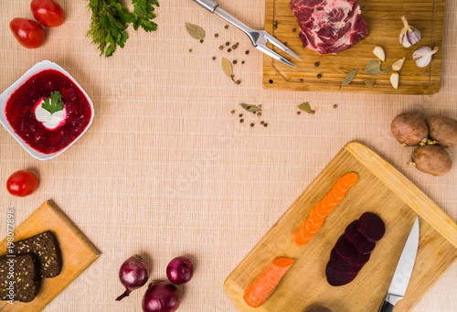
- Please, the length of the carrot located at [324, 209]? Use inches. Roughly is fine. Number only.
= 6
- Measure the straight-line distance from the slice of rye bread located at [43, 252] to the cherry tomato located at [27, 32]. Use inches. Roughly is fine. Number only.
= 14
- What's the as-the-crow-flies distance from the carrot located at [324, 209] to the red onion located at [132, 274]? Use inches. Roughly is fine. Number only.
= 12
- What's the span of the cherry tomato located at [27, 32] along its longest direction? Use inches. Roughly is fine. Number only.
= 2
- How about the cherry tomato located at [27, 32], does it exceed 0.8 inches across? True or false?
= true
